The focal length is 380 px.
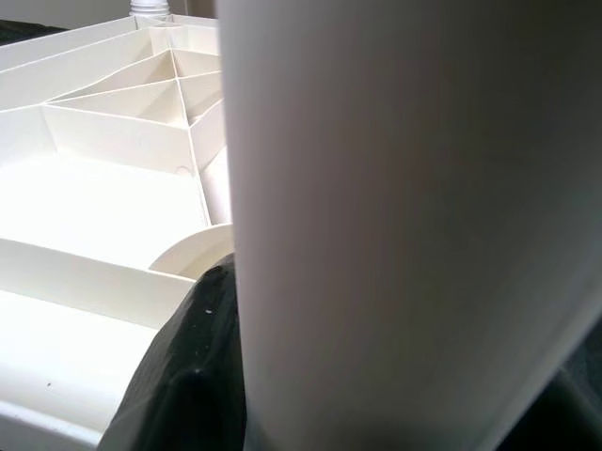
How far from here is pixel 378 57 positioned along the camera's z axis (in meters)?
0.040

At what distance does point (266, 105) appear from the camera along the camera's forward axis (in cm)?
4.6

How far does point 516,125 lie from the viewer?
39 mm

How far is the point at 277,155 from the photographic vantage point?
1.89 inches

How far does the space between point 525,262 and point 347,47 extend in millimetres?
35

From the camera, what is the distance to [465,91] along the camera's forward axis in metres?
0.039

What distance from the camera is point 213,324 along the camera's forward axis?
0.062 m

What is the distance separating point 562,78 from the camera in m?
0.037

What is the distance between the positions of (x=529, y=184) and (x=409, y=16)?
0.022 meters

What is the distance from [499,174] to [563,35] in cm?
1.4

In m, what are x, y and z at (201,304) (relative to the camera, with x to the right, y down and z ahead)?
(-0.017, 0.014, 0.065)

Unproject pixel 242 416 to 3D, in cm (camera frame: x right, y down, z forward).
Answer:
(-1.0, 3.2, 6.2)

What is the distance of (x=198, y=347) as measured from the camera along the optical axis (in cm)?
5.9

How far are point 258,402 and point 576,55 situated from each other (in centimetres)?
6.2

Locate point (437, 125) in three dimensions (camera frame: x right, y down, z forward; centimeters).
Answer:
(1.5, -1.0, 4.1)

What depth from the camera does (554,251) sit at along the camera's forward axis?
0.048 metres
